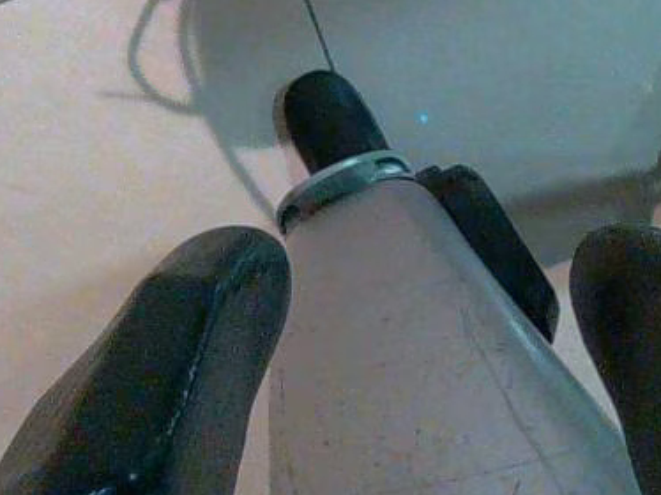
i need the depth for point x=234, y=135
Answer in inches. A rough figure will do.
24 inches.
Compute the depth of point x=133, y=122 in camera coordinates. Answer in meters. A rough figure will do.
0.60 meters.
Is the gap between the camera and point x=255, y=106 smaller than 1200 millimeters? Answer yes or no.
Yes.
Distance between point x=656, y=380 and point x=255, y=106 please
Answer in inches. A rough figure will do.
21 inches.
